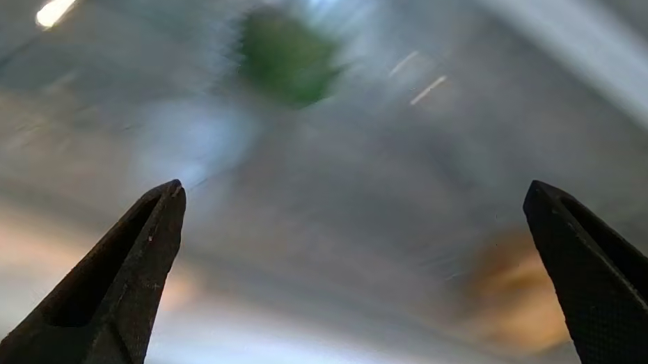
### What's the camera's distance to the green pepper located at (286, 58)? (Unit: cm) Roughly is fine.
17 cm

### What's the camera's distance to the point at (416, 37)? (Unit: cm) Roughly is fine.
17 cm

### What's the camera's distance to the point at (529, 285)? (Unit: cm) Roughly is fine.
27 cm

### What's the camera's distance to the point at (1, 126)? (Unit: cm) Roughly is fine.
17 cm

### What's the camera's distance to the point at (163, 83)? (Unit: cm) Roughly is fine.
17 cm

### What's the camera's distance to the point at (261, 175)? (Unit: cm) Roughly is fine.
20 cm

